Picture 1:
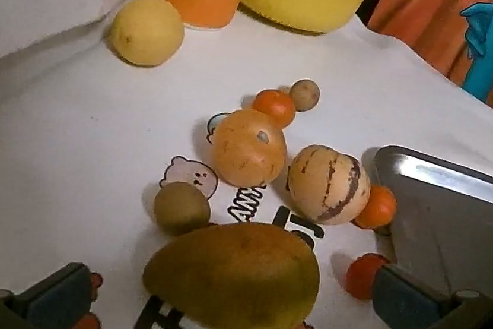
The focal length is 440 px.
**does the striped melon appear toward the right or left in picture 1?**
right

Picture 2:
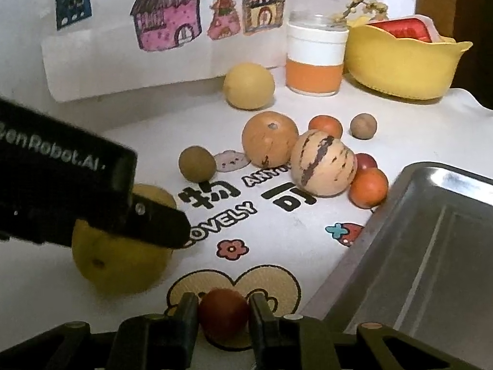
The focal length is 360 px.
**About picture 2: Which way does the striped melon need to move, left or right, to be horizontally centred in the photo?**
left

